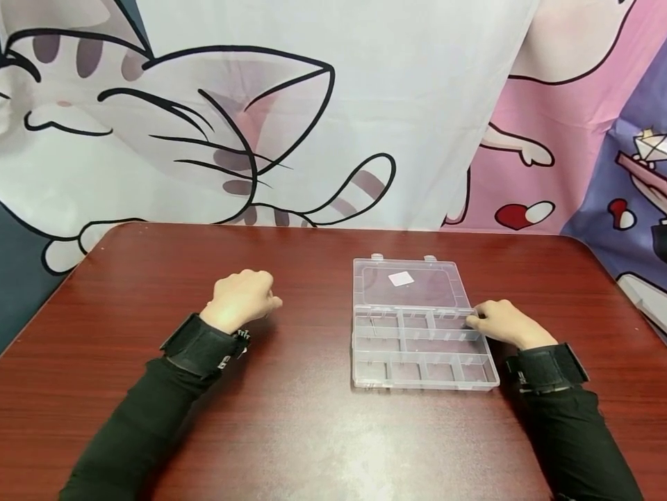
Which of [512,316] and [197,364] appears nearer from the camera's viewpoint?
[197,364]

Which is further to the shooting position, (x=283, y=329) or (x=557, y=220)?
(x=557, y=220)

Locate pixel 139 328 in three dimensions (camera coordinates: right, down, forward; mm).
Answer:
(-294, 130, 517)

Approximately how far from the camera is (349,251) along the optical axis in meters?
0.683

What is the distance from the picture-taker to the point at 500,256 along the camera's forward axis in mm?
693

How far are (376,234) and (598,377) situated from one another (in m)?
0.460

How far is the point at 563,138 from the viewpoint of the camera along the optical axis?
0.529m

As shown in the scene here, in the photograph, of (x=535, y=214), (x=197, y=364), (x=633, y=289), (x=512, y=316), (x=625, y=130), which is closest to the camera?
(x=197, y=364)

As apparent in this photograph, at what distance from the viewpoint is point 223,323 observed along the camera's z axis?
37.1cm

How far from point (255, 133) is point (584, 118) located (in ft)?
1.684

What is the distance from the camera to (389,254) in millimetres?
689

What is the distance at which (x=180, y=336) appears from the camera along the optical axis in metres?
0.351

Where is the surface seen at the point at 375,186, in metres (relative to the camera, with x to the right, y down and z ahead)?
(0.081, -0.135, 0.629)

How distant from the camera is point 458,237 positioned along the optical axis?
730mm

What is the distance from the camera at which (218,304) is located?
15.47 inches

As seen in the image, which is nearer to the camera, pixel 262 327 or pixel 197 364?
pixel 197 364

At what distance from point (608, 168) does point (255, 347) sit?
678 millimetres

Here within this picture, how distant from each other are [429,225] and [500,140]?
223 millimetres

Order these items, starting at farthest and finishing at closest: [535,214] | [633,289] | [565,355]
[535,214], [633,289], [565,355]

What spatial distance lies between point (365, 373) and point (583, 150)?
533mm

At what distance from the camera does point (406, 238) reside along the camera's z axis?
0.721 m

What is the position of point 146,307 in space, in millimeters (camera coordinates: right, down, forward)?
(-301, 103, 549)

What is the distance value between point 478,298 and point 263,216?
1.497ft
